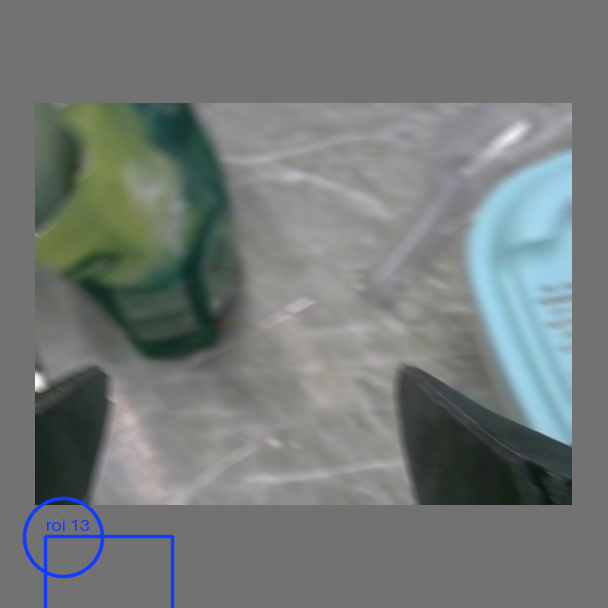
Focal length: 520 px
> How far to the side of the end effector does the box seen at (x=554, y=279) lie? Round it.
17 centimetres to the right
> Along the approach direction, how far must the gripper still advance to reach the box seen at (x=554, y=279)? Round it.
13 centimetres
